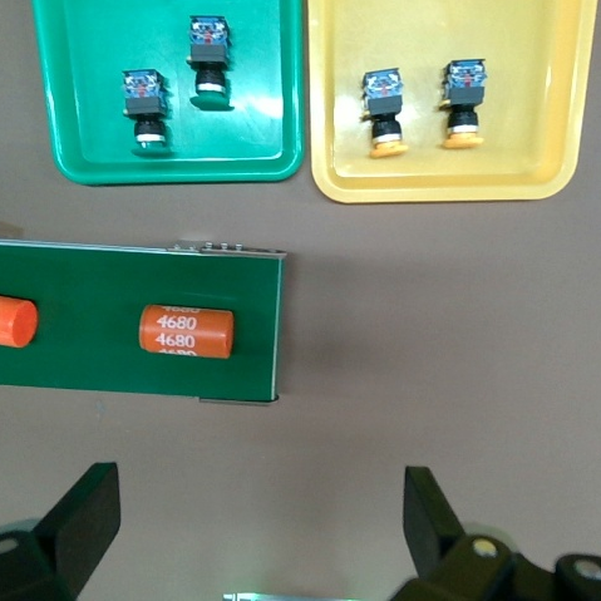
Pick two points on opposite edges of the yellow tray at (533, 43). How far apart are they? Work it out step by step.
True span ~ 26.4 cm
Edge pixels: (311, 101), (584, 101)
Span in pixels = 584 - 311 = 273 px
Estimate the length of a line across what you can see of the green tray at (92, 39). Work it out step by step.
True span ~ 25.3 cm
Edge pixels: (45, 91), (303, 91)
Span in pixels = 303 - 45 = 258 px
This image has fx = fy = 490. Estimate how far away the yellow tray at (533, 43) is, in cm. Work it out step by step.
Distance from the camera = focal length * true span / span in pixels = 490 * 26.4 / 273 = 47.4 cm
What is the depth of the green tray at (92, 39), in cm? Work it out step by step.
Distance from the camera = focal length * true span / span in pixels = 490 * 25.3 / 258 = 48.1 cm
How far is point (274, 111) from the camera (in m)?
0.49
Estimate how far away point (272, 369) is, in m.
0.50
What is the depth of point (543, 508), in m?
0.61
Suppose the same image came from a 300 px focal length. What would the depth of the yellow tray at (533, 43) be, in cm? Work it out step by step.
Distance from the camera = focal length * true span / span in pixels = 300 * 26.4 / 273 = 29.0 cm
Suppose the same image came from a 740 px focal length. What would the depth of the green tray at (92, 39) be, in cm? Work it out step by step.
Distance from the camera = focal length * true span / span in pixels = 740 * 25.3 / 258 = 72.6 cm
